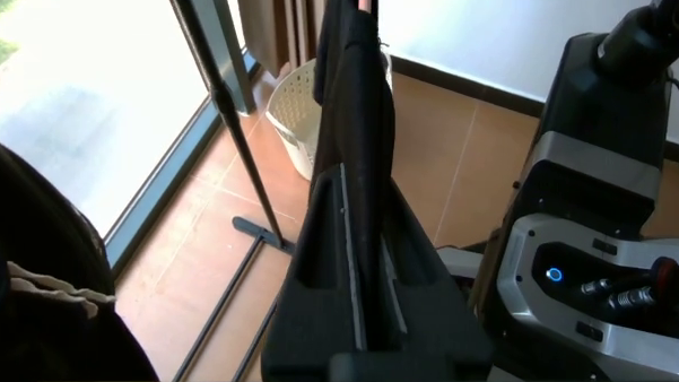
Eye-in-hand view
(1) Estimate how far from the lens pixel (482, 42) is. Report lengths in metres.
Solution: 1.350 m or so.
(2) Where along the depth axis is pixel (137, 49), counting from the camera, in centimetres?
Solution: Depth: 110.9 cm.
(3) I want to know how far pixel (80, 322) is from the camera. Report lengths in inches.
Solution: Estimated at 14.8 in.
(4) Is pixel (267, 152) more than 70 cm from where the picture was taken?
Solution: yes
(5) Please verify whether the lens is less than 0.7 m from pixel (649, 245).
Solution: yes
